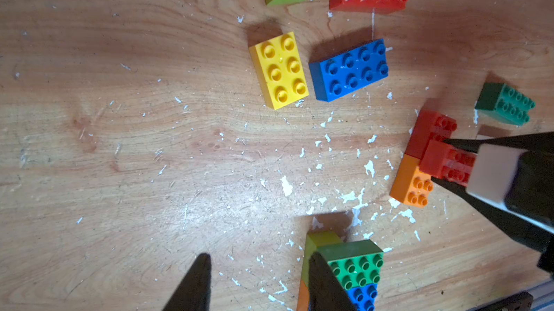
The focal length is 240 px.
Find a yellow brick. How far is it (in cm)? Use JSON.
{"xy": [275, 57], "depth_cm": 17.4}
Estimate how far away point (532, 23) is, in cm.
28.5
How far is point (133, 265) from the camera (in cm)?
19.3
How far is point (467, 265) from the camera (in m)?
0.346
